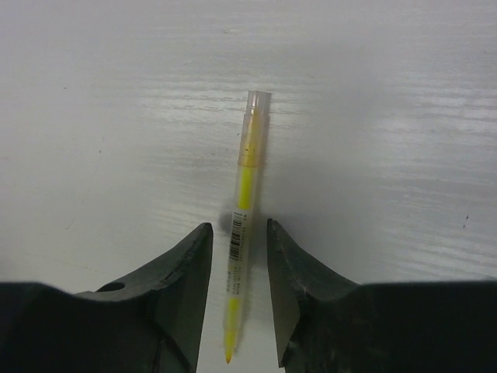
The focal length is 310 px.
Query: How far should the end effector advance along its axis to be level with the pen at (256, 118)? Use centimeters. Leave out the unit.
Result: 2.9
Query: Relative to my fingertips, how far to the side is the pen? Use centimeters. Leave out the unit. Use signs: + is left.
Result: -0.8
